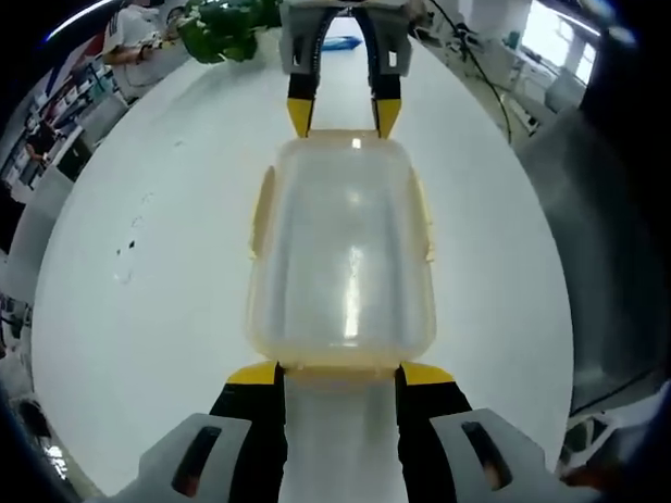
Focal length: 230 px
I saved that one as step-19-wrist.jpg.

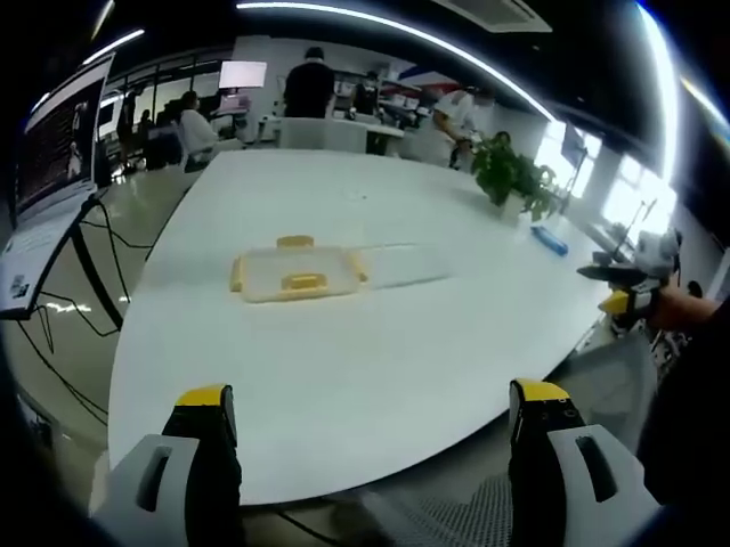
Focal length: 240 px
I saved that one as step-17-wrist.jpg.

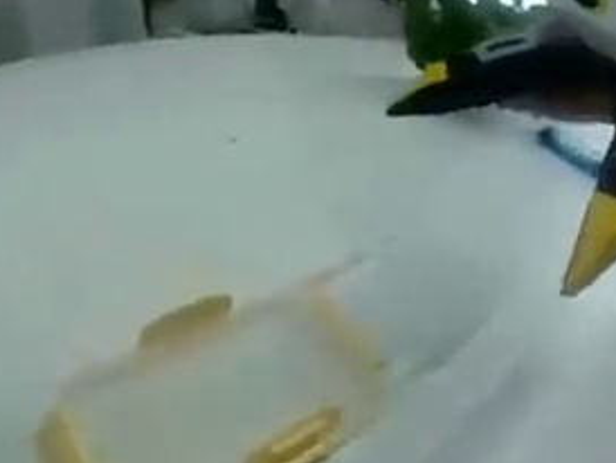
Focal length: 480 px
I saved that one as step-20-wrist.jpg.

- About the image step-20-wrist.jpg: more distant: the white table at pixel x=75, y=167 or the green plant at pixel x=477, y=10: The green plant
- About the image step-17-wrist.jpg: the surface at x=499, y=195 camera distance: 783 millimeters
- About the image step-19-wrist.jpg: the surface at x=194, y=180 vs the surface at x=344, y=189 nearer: The surface at x=344, y=189
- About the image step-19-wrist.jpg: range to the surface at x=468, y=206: 236 millimeters
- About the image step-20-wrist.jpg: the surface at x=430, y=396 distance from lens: 287 millimeters
